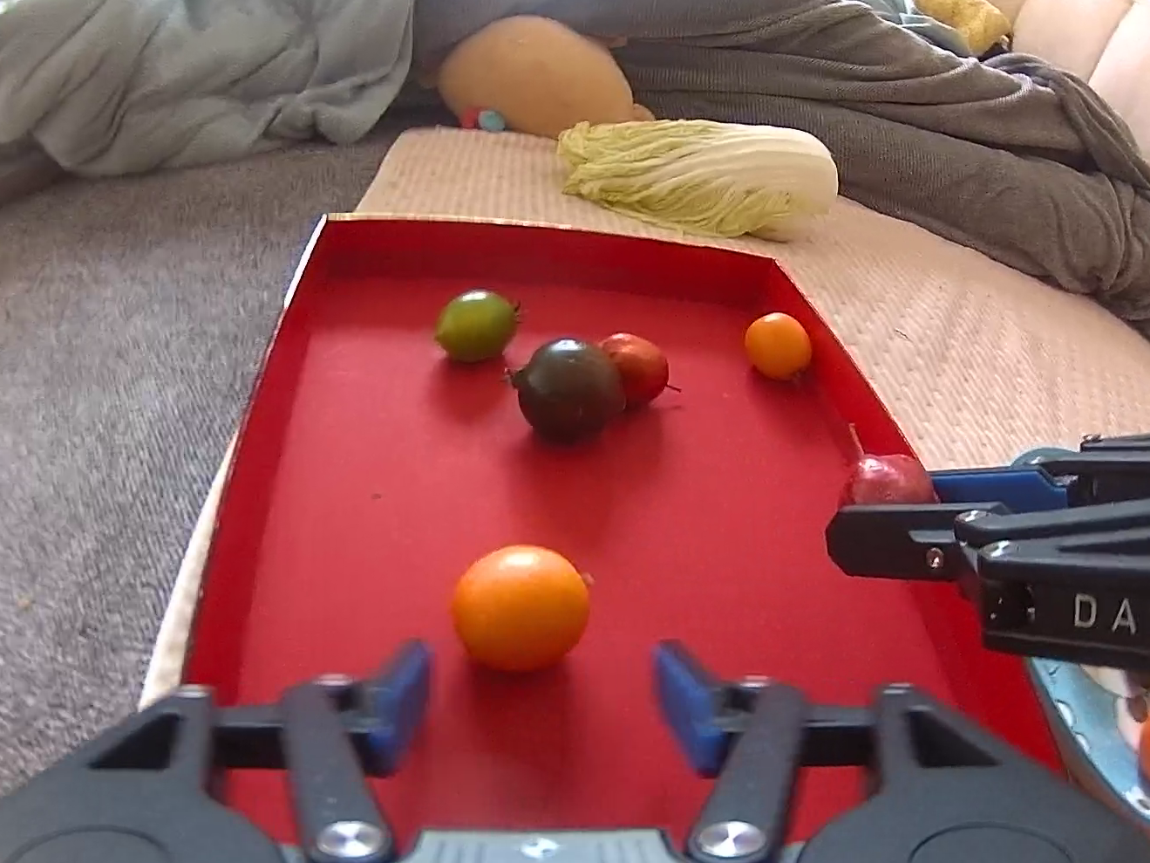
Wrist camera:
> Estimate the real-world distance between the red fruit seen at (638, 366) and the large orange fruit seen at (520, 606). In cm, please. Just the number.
12
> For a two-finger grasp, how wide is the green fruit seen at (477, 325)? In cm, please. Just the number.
3
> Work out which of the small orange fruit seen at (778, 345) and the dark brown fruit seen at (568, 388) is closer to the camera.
dark brown fruit
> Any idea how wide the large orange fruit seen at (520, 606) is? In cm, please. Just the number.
4
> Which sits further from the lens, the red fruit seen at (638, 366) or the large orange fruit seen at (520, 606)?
red fruit
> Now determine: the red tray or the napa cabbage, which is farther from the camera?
napa cabbage
